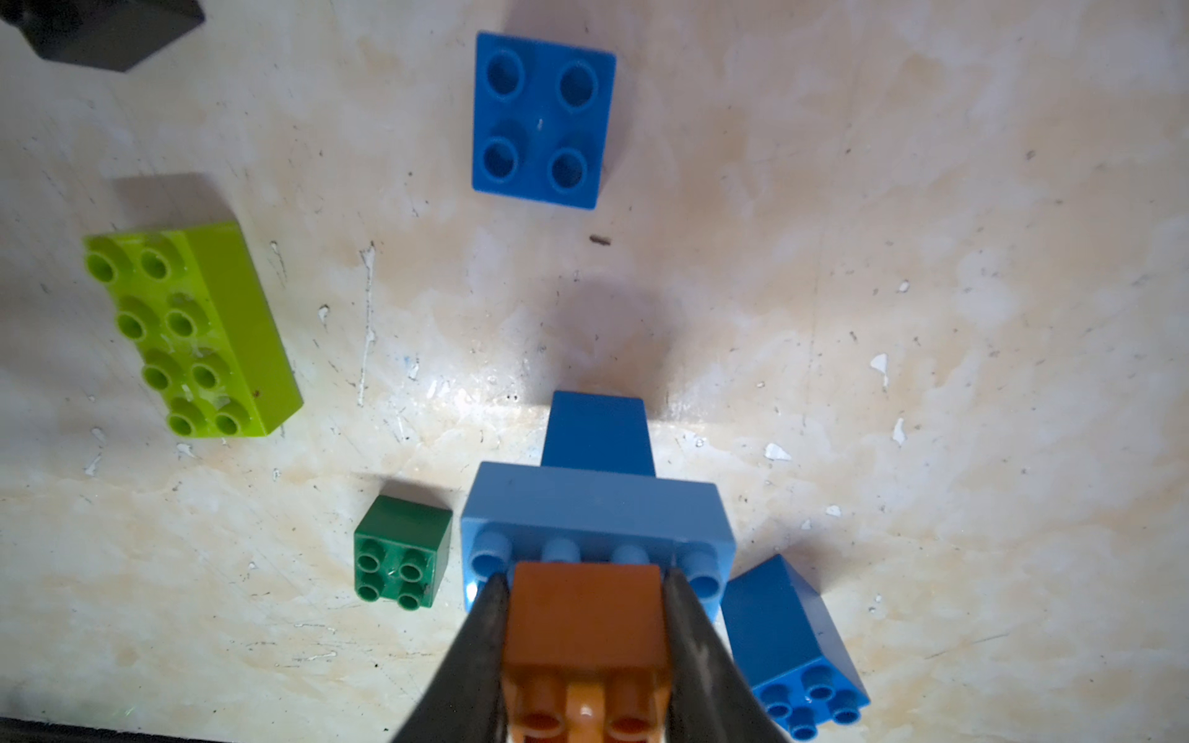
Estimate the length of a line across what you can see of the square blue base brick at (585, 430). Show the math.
Real size ~ 3.2 cm
Edges: (547, 427), (650, 437)
Size in pixels = sqrt((650 - 547)**2 + (437 - 427)**2) = 103 px
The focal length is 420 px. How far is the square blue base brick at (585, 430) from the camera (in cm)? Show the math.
Depth = focal length * real size / size in pixels = 420 * 3.2 / 103 = 13.0 cm
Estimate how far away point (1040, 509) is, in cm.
15.4
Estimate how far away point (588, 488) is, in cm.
10.8
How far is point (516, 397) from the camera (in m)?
0.150
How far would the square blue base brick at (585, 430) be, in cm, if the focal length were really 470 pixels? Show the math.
Depth = focal length * real size / size in pixels = 470 * 3.2 / 103 = 14.6 cm
